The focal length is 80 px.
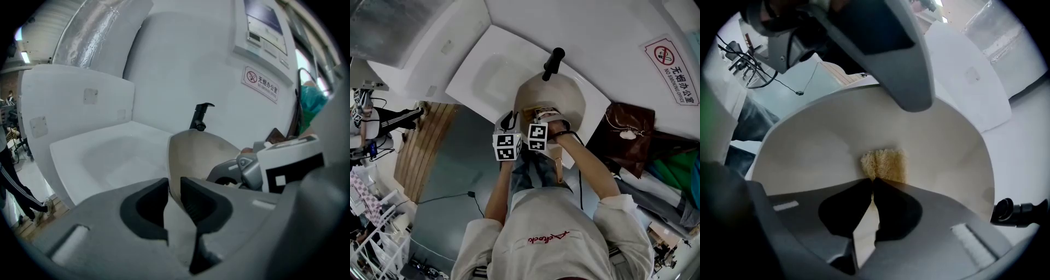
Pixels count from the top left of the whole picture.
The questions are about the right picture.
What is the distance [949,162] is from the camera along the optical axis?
0.097m

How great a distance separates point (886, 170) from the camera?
0.112 meters

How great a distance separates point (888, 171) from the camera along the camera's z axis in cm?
11.1

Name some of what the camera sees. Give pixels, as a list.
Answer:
- yellow sponge [885, 163]
